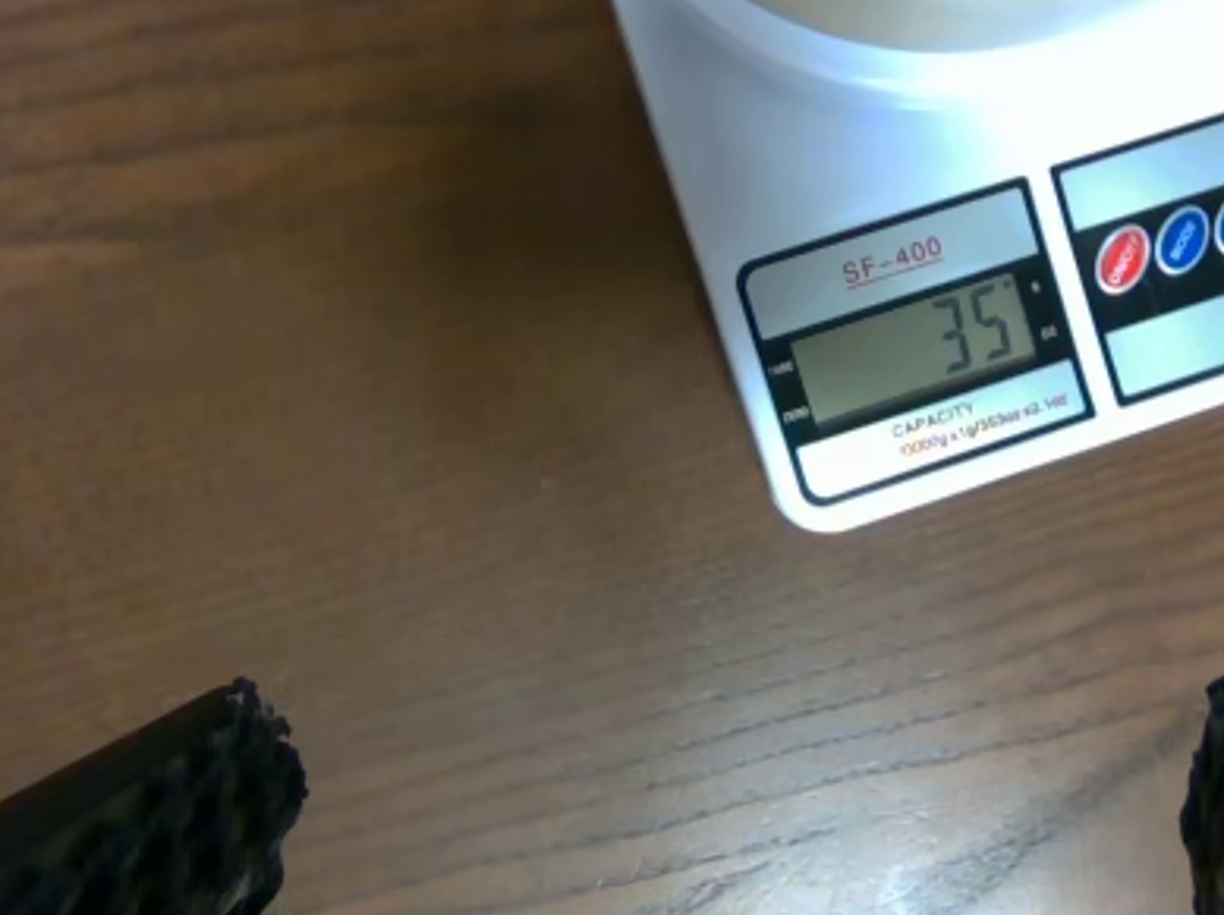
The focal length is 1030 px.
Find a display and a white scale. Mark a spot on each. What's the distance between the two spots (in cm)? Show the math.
Display: pixel (948, 338), depth ~ 22.3 cm
White scale: pixel (1046, 243), depth ~ 22.4 cm
Gap across the image ~ 3.0 cm
Depth gap = 22.4 - 22.3 = 0.1 cm
Straight-line distance = sqrt(gap across the image**2 + depth gap**2) = sqrt(3.0**2 + 0.1**2) = 3.0 cm
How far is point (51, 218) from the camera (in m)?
0.235
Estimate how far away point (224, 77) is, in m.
0.239
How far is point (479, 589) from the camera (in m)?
0.233
